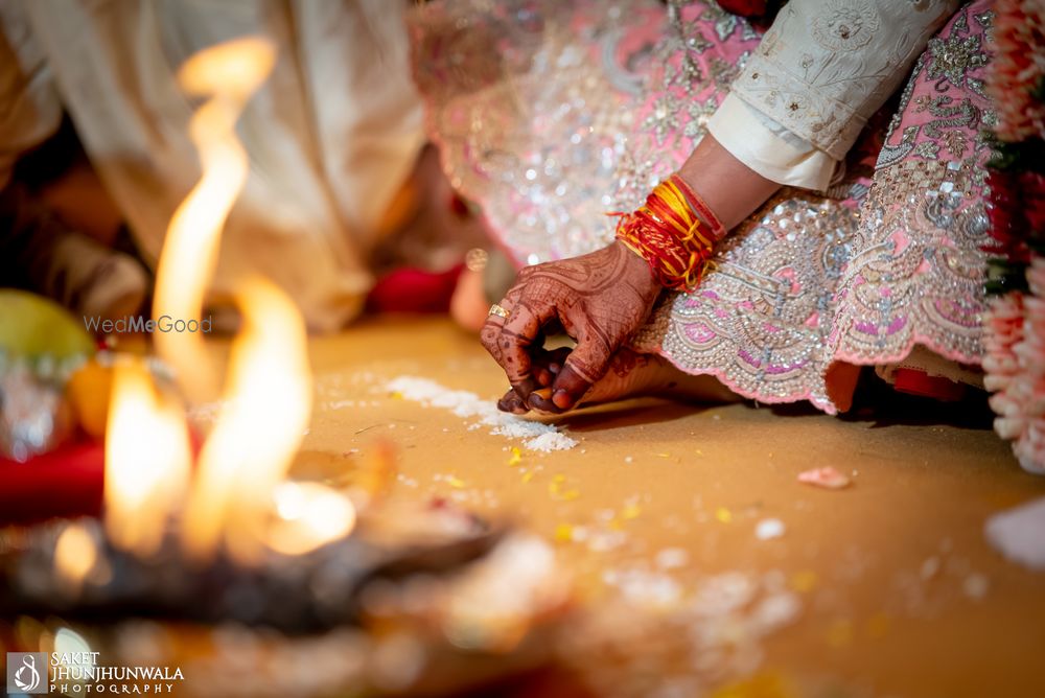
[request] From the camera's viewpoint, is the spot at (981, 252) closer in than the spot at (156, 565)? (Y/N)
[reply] N.
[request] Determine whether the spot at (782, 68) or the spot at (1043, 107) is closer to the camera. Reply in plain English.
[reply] The spot at (1043, 107) is nearer.
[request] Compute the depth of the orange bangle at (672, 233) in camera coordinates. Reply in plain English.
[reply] Its depth is about 34.7 inches.
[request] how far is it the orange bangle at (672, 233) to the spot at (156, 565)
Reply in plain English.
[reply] About 15.8 inches, straight-line.
